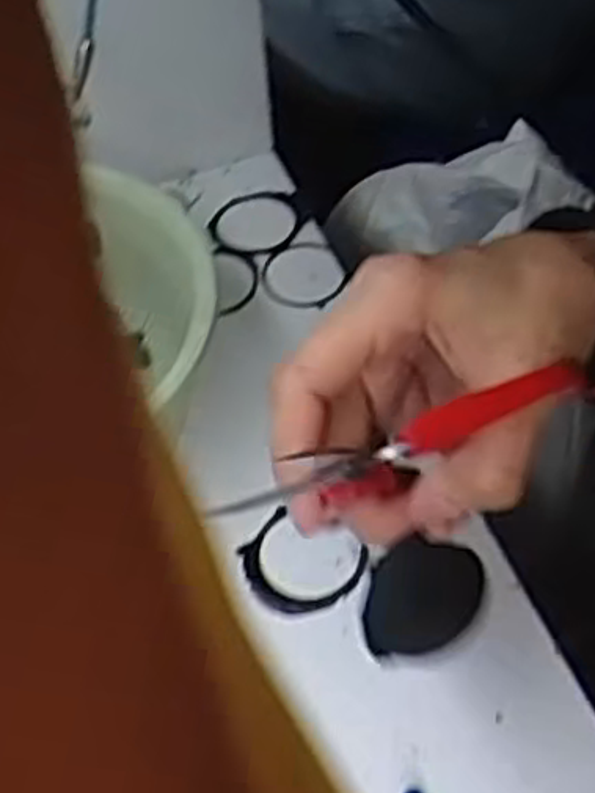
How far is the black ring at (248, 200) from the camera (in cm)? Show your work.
Opposite edges: (206, 232), (308, 216)
Actual size ~ 5.4 cm
Size in pixels = sqrt((308 - 206)**2 + (232 - 216)**2) = 103 px
Focal length ~ 1070 px
Distance from the camera = focal length * actual size / size in pixels = 1070 * 5.4 / 103 = 56.1 cm
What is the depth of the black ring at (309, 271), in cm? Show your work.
Opposite edges: (259, 276), (347, 276)
Actual size ~ 4.4 cm
Size in pixels = 347 - 259 = 88 px
Distance from the camera = focal length * actual size / size in pixels = 1070 * 4.4 / 88 = 53.5 cm
